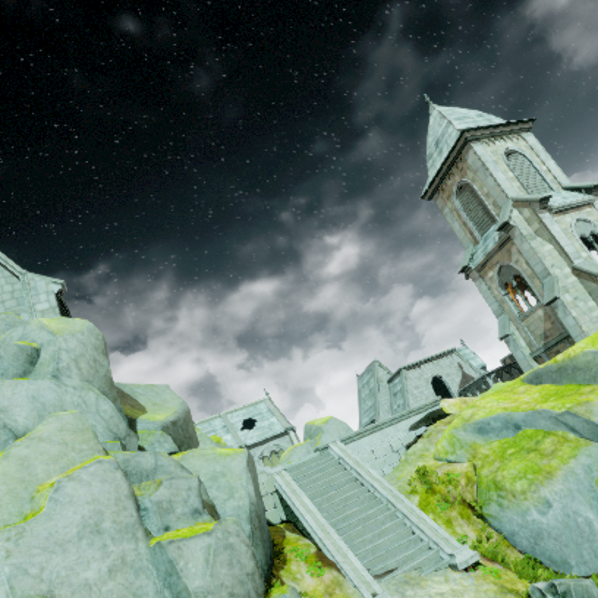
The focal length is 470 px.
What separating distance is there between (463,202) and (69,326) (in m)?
24.2

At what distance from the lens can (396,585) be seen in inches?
452

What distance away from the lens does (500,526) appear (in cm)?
1358

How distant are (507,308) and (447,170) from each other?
9414mm

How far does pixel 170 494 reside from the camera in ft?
29.7

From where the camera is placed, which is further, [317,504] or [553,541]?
[317,504]

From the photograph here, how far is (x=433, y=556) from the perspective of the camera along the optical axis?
1228 centimetres

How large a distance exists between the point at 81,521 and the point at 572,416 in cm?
1445

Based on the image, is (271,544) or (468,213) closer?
(271,544)

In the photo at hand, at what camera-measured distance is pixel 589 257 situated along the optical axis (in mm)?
23738

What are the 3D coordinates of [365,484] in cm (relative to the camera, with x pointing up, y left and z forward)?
(-641, -232, 1579)

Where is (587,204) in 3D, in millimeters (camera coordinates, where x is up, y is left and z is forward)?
(5146, -15909, 25694)

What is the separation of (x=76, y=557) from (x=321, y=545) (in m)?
8.17

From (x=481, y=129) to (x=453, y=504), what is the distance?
22.1 m

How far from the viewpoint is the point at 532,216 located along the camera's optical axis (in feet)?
81.5

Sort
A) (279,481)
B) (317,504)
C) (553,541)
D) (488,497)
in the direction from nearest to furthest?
(553,541)
(488,497)
(317,504)
(279,481)

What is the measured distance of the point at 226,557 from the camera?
27.2 ft

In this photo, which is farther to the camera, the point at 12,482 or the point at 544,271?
the point at 544,271

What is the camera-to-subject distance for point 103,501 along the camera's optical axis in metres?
8.02

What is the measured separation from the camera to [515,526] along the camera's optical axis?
1320 cm

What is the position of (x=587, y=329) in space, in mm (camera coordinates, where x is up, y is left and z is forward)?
(-1504, -14019, 22349)

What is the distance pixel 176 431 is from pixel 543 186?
959 inches

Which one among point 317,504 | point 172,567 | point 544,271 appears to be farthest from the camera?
point 544,271
